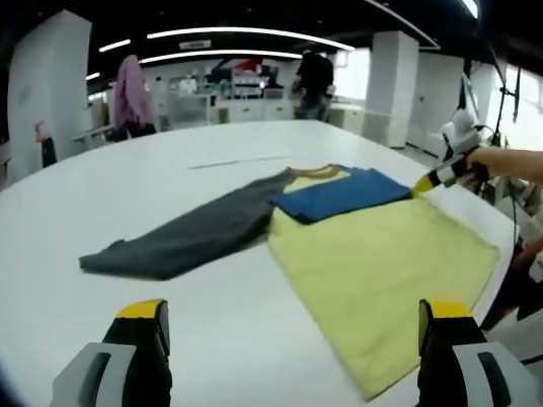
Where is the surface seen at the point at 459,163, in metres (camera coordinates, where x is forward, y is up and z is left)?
(0.281, 0.080, -0.345)

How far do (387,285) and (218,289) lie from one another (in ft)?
0.625

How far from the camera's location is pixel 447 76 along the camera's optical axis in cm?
279.5

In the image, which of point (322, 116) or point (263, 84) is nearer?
point (322, 116)

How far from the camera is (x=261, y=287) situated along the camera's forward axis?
21.7 cm

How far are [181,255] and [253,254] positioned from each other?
9.1 centimetres

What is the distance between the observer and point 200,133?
0.855m

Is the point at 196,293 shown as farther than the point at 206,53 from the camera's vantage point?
No

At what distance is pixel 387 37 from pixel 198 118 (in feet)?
13.175

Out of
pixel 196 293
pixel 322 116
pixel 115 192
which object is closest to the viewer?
pixel 196 293

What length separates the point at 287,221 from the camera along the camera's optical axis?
313 mm

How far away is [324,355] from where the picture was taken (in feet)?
0.480

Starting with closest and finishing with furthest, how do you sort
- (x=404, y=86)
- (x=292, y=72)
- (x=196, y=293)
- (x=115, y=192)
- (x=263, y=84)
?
(x=196, y=293) → (x=115, y=192) → (x=404, y=86) → (x=263, y=84) → (x=292, y=72)

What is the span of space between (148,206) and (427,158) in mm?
4733

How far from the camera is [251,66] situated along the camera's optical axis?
5.349 meters

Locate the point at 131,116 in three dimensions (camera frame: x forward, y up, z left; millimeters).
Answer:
(1343, 688, 1128)

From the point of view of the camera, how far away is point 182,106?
200.6 centimetres

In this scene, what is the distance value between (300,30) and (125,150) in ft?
18.572

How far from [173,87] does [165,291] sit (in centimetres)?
668.6

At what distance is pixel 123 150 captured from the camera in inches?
28.31

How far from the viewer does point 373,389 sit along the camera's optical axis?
0.362ft

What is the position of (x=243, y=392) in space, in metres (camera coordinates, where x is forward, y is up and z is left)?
(0.118, -0.145, 0.027)

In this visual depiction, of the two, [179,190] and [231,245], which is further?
[179,190]
